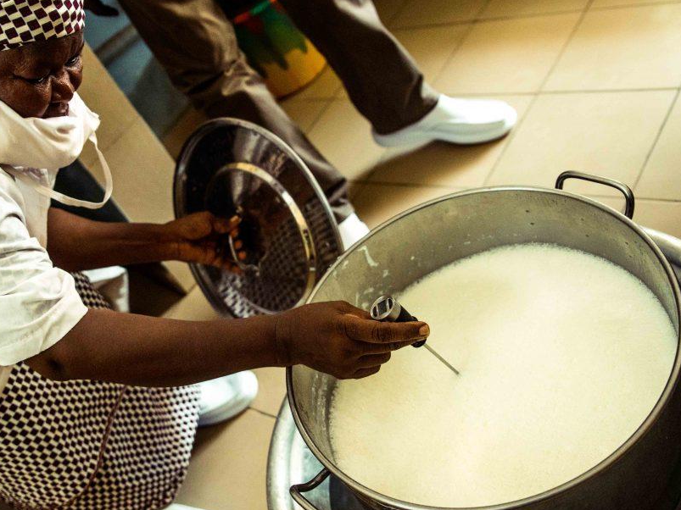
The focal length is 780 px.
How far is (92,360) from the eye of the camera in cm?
105

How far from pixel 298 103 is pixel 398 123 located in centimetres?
70

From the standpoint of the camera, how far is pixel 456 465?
3.36 feet

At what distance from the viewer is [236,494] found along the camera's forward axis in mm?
1702

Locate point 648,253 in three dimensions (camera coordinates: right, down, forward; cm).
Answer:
(38, 0, 102)

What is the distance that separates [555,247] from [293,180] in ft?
1.67

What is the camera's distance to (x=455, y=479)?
1.01 m

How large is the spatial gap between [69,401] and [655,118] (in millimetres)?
1505

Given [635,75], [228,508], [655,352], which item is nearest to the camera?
[655,352]

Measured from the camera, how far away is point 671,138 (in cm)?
191

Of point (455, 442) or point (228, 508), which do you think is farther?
point (228, 508)

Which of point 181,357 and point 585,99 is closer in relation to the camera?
point 181,357

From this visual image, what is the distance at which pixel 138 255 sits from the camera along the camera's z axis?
1.57 meters

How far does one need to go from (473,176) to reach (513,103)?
29cm

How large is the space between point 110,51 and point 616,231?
199 centimetres

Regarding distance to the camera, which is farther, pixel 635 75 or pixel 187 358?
pixel 635 75

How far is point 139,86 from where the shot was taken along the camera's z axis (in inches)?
106

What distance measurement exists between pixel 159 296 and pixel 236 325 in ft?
3.80

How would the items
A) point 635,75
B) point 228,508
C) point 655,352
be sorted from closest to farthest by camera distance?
point 655,352, point 228,508, point 635,75

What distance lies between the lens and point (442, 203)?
121 centimetres

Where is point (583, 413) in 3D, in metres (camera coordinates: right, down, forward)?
(0.30, 0.20, 1.00)

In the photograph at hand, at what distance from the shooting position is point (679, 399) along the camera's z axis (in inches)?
37.4

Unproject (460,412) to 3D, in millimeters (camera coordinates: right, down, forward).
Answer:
(160, 214, 1080)
